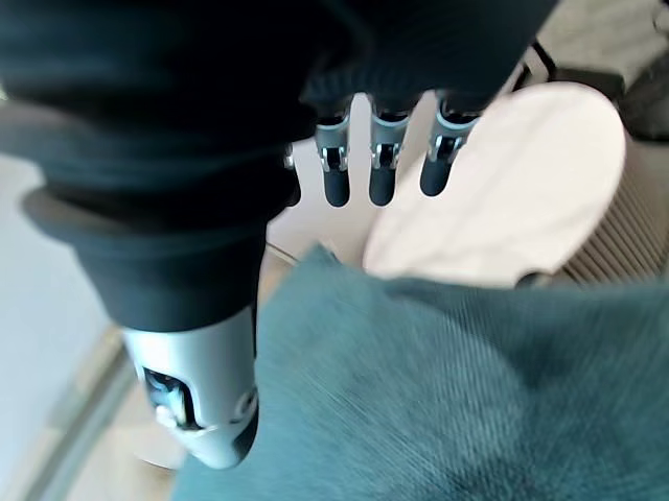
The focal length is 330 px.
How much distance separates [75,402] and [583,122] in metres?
0.98

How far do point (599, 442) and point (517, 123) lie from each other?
721 mm

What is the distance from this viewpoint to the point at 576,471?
7.3cm

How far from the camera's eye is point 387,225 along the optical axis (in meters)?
0.82

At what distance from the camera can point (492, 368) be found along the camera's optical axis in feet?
0.32

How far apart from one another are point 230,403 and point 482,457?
6.8 centimetres

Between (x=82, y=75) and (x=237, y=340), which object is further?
(x=237, y=340)

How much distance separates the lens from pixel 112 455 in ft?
1.88

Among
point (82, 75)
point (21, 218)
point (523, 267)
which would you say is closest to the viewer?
point (82, 75)

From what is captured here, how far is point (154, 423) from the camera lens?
57.8 centimetres

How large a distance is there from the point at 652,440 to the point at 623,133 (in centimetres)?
58.8

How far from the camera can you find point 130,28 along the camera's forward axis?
3.6cm

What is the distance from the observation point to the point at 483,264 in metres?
0.54

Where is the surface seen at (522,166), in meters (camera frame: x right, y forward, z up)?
(0.354, 0.580, 0.174)

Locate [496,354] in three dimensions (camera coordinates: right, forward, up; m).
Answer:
(0.052, 0.098, -0.026)

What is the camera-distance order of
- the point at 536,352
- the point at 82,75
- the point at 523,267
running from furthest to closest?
the point at 523,267
the point at 536,352
the point at 82,75

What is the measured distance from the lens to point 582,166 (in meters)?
0.49

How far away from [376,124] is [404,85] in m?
0.08

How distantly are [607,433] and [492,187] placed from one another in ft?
2.04

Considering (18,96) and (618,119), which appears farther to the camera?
(618,119)

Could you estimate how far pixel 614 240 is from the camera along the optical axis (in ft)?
1.43

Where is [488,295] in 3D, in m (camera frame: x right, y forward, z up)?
(0.058, 0.113, -0.010)

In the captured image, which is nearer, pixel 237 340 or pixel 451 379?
pixel 237 340
